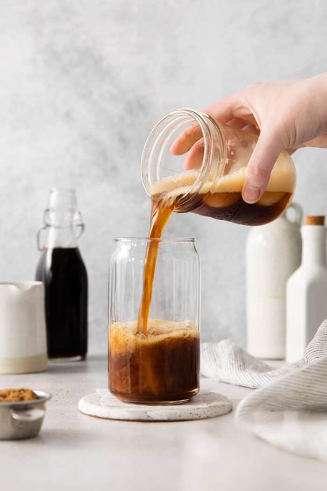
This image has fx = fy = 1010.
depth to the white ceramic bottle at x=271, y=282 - 1166 mm
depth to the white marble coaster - 795 mm
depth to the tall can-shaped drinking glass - 819 mm
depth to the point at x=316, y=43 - 1352 mm
